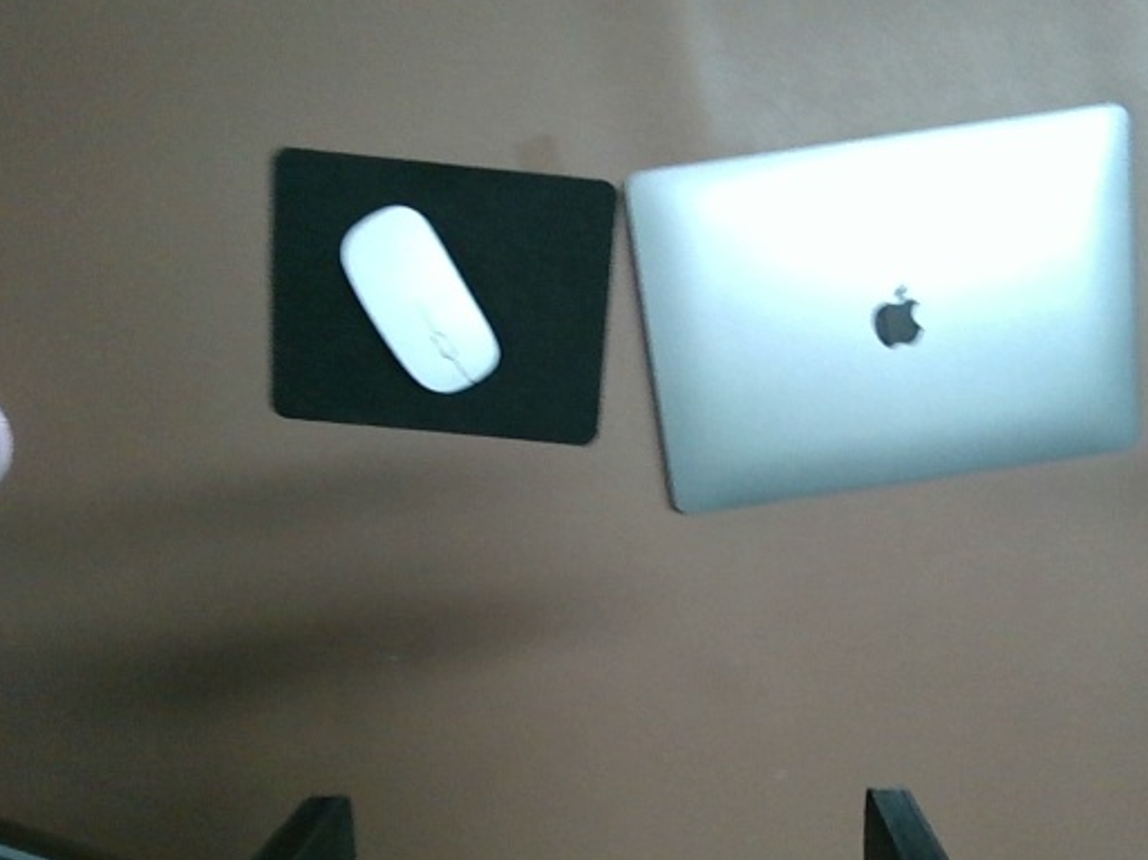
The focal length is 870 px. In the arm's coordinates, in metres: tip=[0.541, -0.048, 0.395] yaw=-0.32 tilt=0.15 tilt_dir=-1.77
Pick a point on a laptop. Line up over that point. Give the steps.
Laptop: at (894, 307)
Spot straight below the gripper: (640, 433)
Error right in the picture ~ 0.158 m
Error up in the picture ~ 0.074 m
Picture right, in the arm's axes = (cos(yaw), sin(yaw)) = (cos(-0.32), sin(-0.32)) = (0.949, -0.315)
Picture up, in the arm's axes = (-sin(yaw), cos(yaw)) = (0.315, 0.949)
Move = error right * picture right + error up * picture up = 0.158 * (0.949, -0.315) + 0.074 * (0.315, 0.949) = (0.173, 0.020) m
New position = tip + move = (0.541, -0.048) + (0.173, 0.020) = (0.714, -0.028) m
Distance to move = sqrt(0.173**2 + 0.020**2) = 0.174 m
Lined up already (within 0.02 m)? 0.174 >= 0.02, so no
